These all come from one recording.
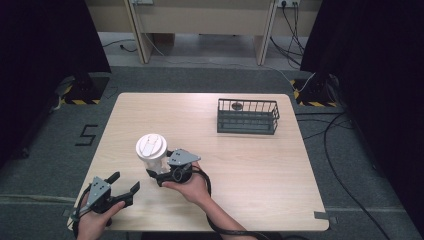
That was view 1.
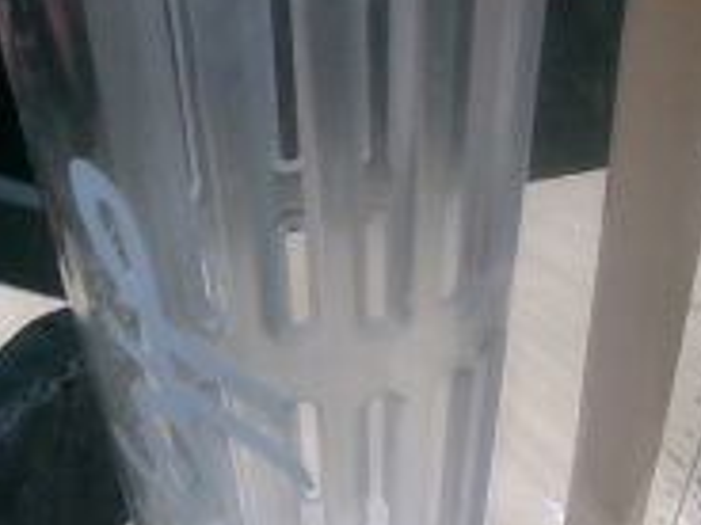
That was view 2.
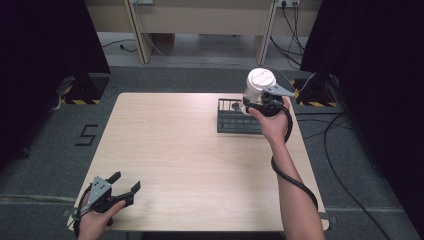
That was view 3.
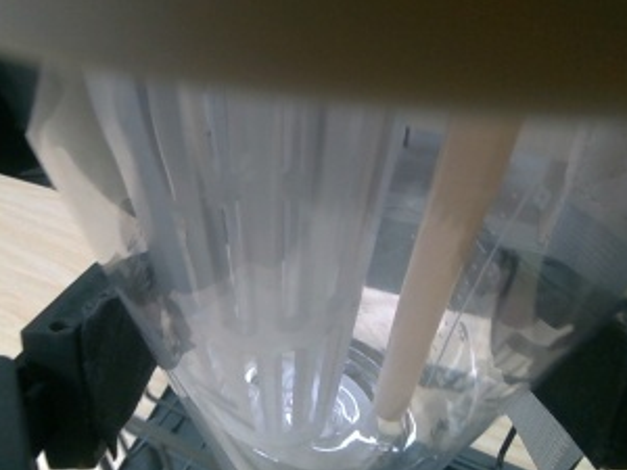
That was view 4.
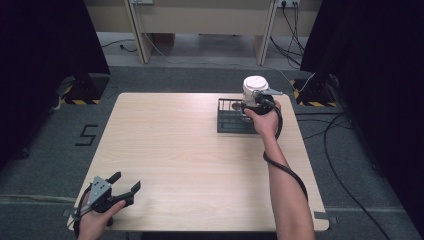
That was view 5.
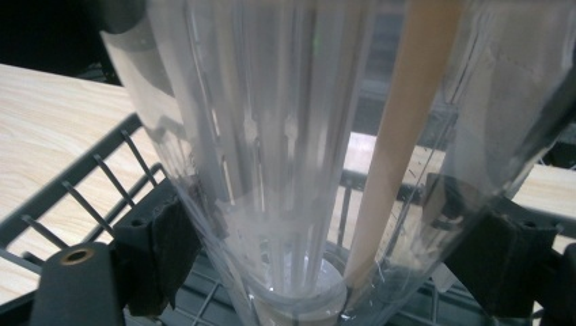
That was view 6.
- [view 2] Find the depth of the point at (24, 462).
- ~2.7 inches
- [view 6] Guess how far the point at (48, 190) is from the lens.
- ~5.3 inches
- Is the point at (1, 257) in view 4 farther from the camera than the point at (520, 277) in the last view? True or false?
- true
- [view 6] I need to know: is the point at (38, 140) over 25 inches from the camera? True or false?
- false
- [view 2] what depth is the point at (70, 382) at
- ~2.9 inches
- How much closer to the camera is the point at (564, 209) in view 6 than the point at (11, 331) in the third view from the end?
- 4.0 inches
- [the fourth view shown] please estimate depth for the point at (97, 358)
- ~2.7 inches
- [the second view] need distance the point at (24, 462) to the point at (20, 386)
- ~0.3 inches
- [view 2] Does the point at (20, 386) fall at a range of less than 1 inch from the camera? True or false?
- false
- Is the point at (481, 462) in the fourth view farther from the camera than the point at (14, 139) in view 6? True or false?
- false
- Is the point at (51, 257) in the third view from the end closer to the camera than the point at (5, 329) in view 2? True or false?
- false
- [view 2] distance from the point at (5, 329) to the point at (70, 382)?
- ~9.5 inches
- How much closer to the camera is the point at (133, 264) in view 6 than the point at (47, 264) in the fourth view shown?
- 13.2 inches
